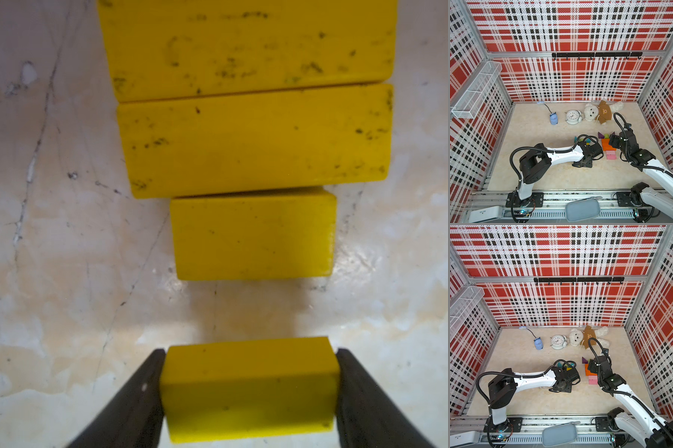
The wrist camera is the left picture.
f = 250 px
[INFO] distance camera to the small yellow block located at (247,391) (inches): 3
